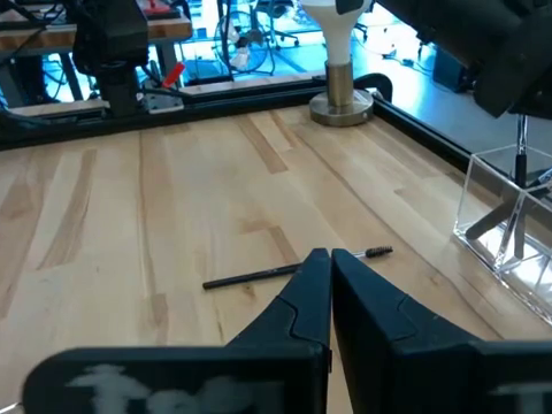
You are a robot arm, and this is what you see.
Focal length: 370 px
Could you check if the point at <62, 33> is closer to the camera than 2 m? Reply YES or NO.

YES

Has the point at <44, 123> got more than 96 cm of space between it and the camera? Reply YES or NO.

NO

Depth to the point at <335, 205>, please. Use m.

It's roughly 0.378 m from the lens.

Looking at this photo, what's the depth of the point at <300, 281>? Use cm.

Looks like 8.2 cm.

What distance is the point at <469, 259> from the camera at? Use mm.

Maybe 303 mm.

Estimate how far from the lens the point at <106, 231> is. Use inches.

14.3 in from the camera.

